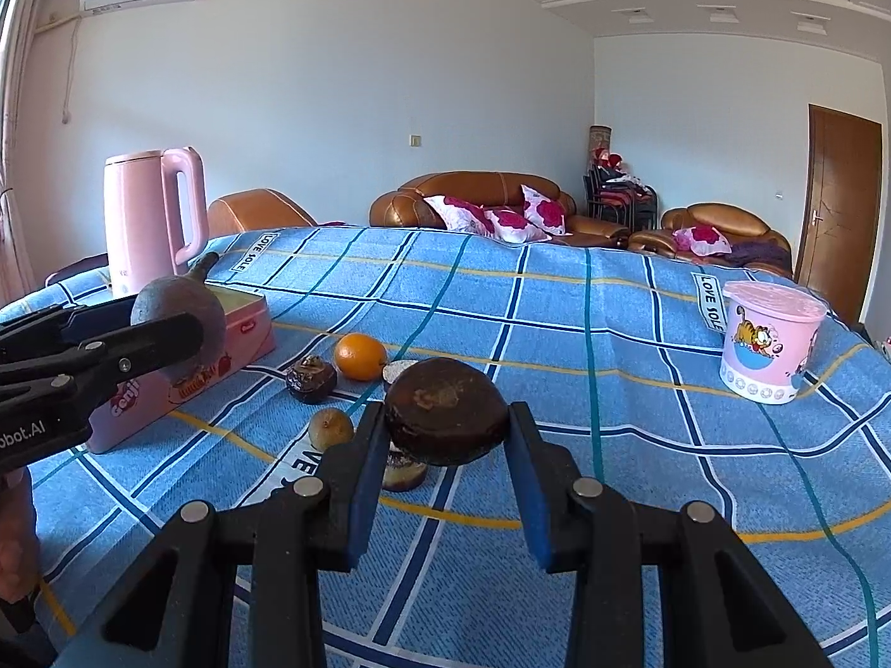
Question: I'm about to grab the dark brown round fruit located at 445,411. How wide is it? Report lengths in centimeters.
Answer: 3.5cm, roughly.

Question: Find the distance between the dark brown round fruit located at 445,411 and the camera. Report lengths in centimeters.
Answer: About 11.1cm from the camera.

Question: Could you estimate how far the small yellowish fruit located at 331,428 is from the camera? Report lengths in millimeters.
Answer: Close to 197mm.

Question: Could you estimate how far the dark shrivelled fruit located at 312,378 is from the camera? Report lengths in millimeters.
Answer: It's roughly 250mm from the lens.

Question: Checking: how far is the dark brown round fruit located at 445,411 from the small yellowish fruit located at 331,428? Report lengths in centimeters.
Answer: Estimated: 11.2cm.

